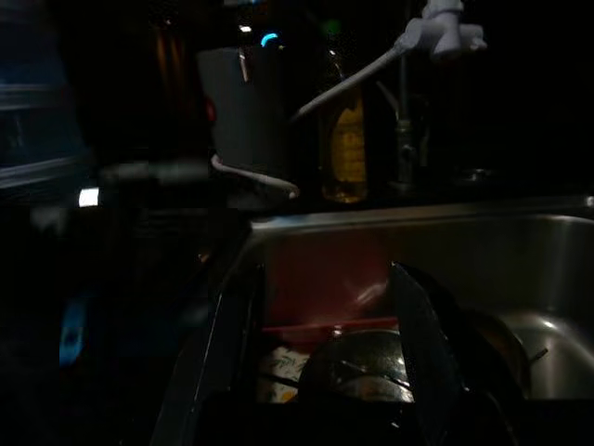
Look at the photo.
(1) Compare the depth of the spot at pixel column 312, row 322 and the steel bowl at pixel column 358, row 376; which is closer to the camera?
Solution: When the spot at pixel column 312, row 322 and the steel bowl at pixel column 358, row 376 are compared by distance to the camera, the closer is the steel bowl at pixel column 358, row 376.
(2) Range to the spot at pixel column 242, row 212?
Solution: The distance between the camera and the spot at pixel column 242, row 212 comes out to 23.0 in.
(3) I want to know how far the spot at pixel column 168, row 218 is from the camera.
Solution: The z-distance from the camera to the spot at pixel column 168, row 218 is 23.0 in.
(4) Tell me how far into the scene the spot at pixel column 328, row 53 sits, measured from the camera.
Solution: In this image, the depth of the spot at pixel column 328, row 53 is roughly 20.7 in.
